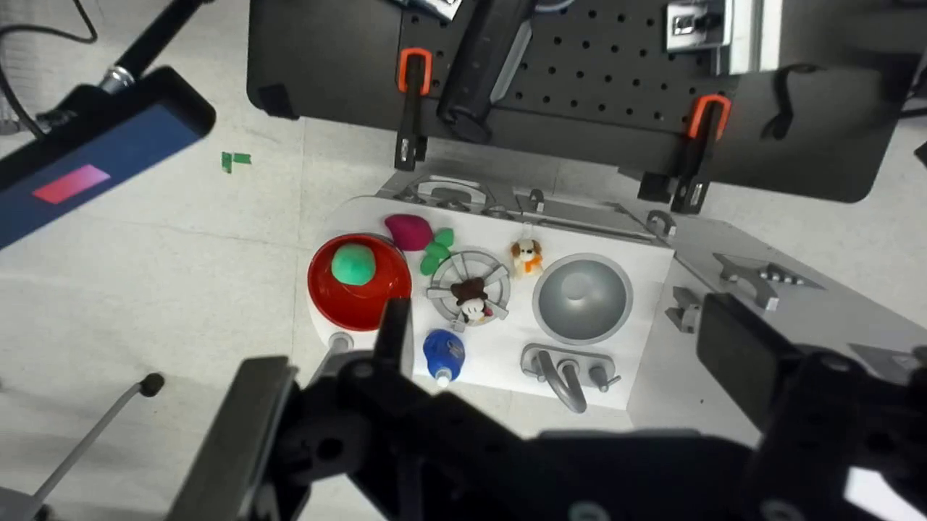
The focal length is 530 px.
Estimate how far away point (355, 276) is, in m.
0.824
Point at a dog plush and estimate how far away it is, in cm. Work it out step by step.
Position in the image: (526, 248)
Opposite edges: (523, 239), (530, 275)
Size in the image = sqrt((530 - 523)**2 + (275 - 239)**2) = 37 px
True size ~ 5.8 cm
Distance from the camera = focal length * true size / size in the image = 530 * 5.8 / 37 = 83.1 cm
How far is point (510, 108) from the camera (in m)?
0.489
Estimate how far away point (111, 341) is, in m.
1.507
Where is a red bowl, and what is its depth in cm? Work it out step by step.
Position in the image: (349, 305)
Opposite edges: (322, 313), (392, 245)
Size in the image = sqrt((392 - 322)**2 + (313 - 245)**2) = 98 px
True size ~ 15.9 cm
Distance from the camera = focal length * true size / size in the image = 530 * 15.9 / 98 = 86.0 cm
